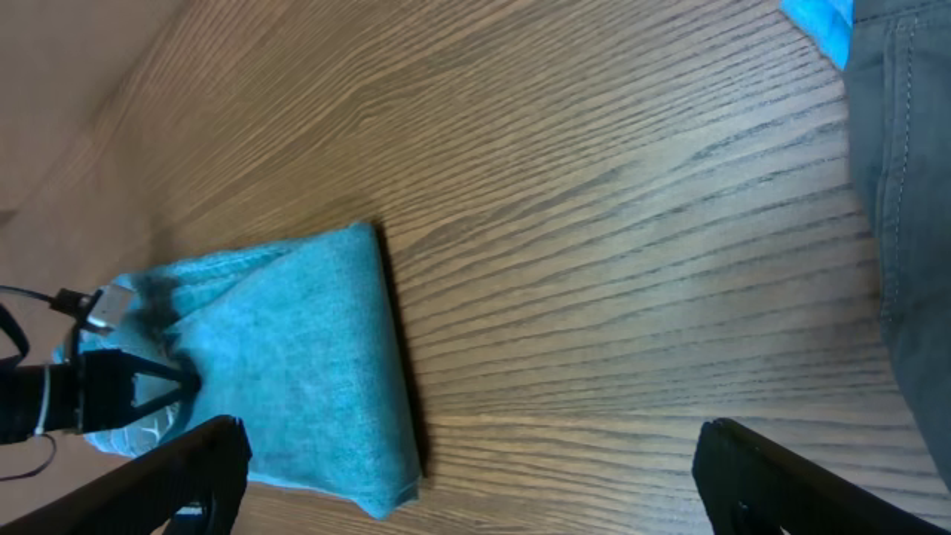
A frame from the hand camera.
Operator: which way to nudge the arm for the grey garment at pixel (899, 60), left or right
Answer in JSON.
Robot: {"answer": "right"}
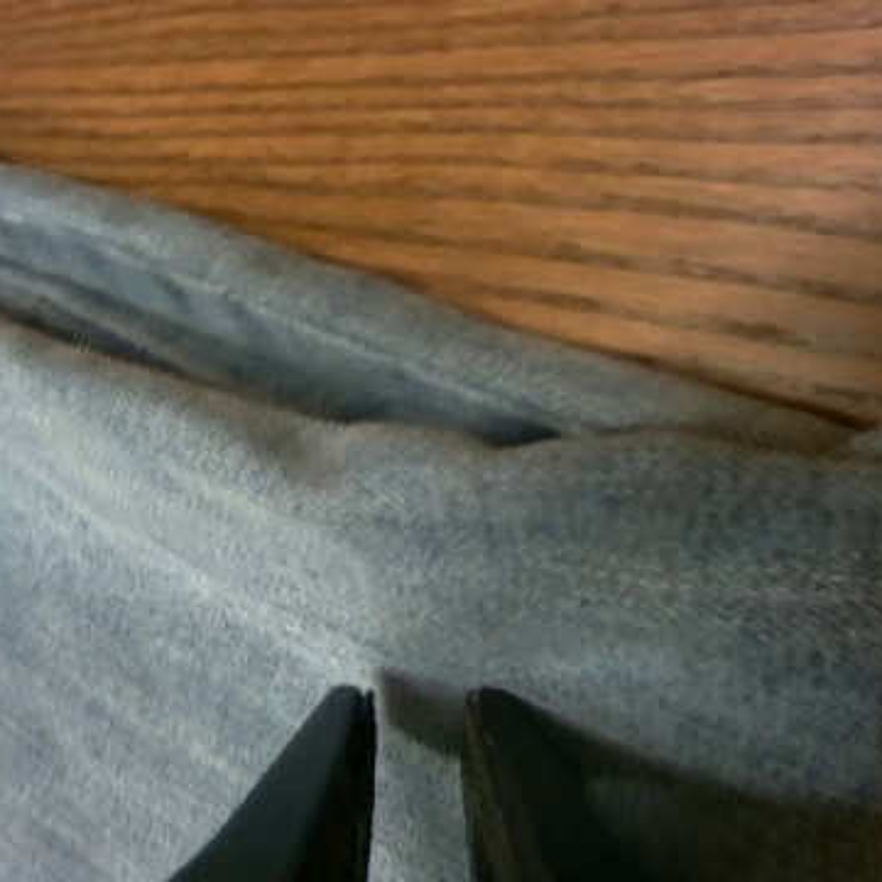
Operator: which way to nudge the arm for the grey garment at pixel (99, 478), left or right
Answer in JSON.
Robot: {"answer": "left"}
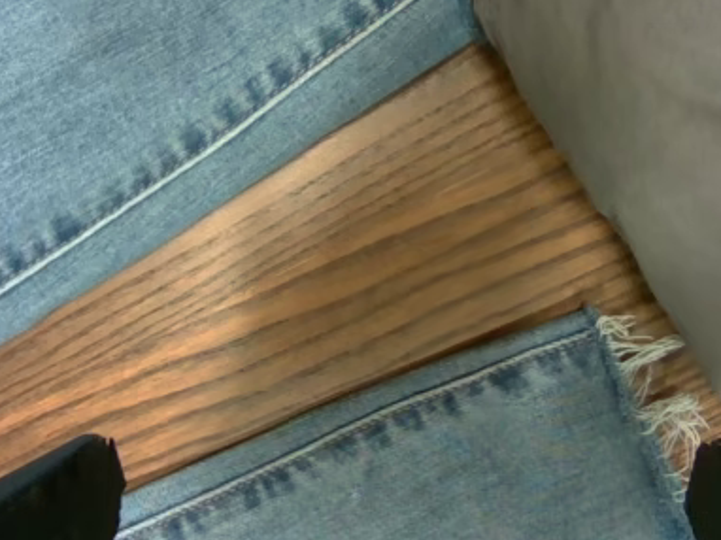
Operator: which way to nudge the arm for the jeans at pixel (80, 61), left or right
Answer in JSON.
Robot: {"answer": "left"}
